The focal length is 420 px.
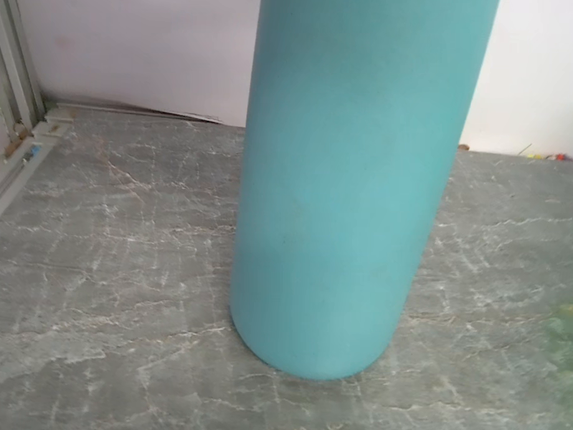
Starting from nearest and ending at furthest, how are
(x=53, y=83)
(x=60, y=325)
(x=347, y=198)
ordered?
1. (x=347, y=198)
2. (x=60, y=325)
3. (x=53, y=83)

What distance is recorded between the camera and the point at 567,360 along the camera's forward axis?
26.4 centimetres

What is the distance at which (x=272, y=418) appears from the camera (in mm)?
207

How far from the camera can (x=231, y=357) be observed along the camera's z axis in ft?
0.751

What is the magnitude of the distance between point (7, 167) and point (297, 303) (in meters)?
0.288

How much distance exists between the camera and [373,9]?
0.128 metres

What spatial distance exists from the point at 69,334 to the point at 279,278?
13.2 cm

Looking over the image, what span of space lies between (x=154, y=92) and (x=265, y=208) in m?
0.304

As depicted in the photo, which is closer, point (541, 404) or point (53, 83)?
point (541, 404)

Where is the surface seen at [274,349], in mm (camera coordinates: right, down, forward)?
(-7, 66, 213)

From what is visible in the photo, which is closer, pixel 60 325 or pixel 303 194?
pixel 303 194

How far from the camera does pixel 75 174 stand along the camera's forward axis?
1.095ft

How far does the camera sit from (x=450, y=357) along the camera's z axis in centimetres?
25.2

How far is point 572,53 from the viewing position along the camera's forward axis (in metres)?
0.438

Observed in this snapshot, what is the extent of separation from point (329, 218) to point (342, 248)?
15mm

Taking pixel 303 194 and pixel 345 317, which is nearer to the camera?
pixel 303 194

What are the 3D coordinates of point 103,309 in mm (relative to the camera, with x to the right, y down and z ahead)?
(-111, 53, 241)

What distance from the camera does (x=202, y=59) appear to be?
40.9 cm

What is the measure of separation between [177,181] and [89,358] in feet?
0.536

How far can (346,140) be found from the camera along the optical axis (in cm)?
14.8

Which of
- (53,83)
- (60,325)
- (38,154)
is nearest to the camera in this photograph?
(60,325)

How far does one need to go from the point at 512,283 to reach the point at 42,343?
308 millimetres

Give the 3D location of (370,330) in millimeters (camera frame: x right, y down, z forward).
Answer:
(40, 53, 206)
